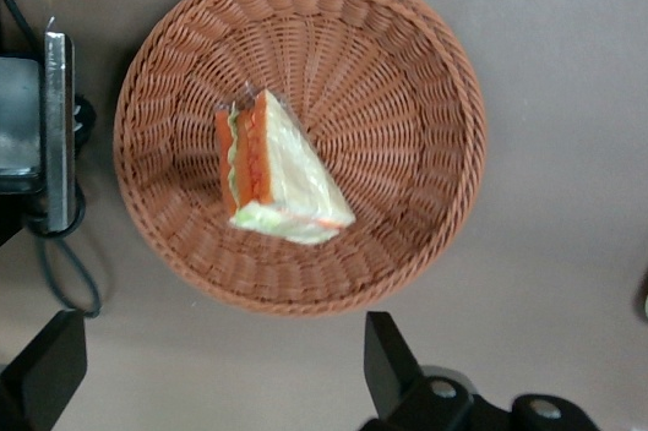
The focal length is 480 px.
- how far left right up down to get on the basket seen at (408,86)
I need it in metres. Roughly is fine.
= 0.13 right and 0.08 up
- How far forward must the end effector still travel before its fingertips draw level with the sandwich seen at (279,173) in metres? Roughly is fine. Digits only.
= 0.16
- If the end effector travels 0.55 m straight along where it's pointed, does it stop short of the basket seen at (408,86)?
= no
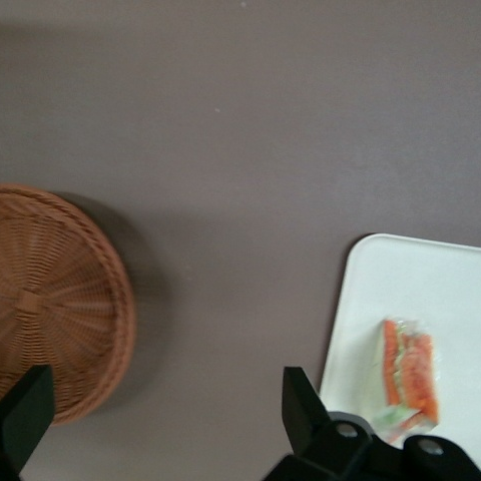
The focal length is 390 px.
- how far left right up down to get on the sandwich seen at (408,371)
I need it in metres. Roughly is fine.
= 0.22 right and 0.11 down
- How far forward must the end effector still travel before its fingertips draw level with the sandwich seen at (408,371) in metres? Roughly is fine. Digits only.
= 0.20
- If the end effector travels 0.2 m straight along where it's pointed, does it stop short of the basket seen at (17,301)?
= yes
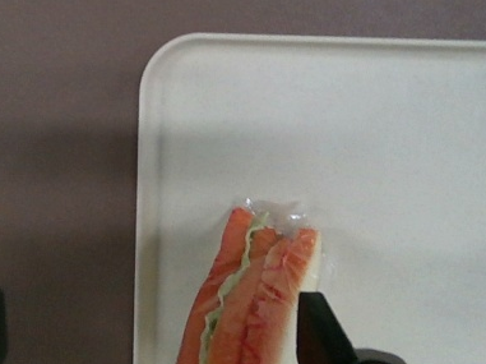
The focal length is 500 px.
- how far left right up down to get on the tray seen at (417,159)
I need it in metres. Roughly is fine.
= 0.14 right and 0.02 up
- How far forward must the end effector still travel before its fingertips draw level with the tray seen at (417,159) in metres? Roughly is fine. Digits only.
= 0.11
